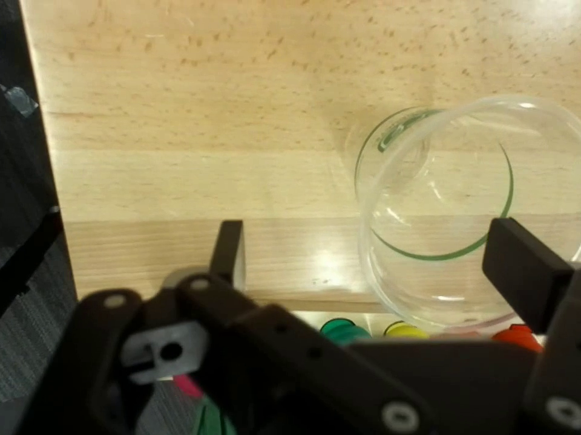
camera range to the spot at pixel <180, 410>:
138.5 cm
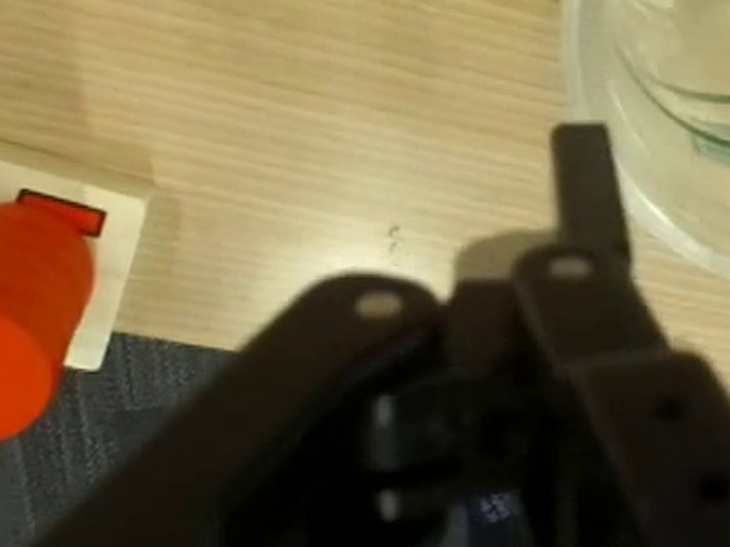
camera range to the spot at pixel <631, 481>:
8.5 cm
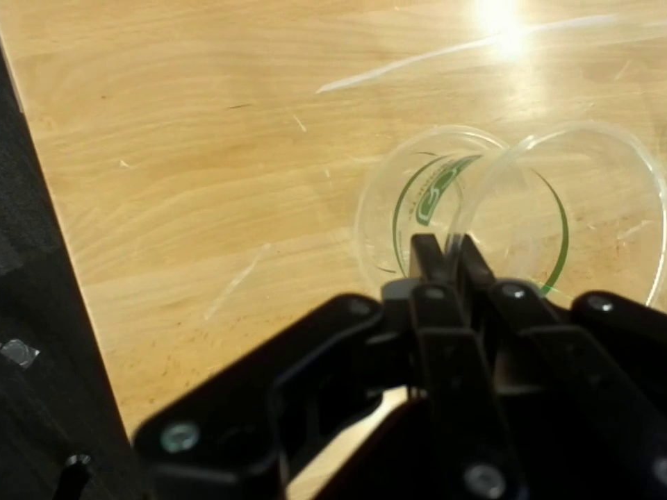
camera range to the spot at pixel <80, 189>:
30.8 cm
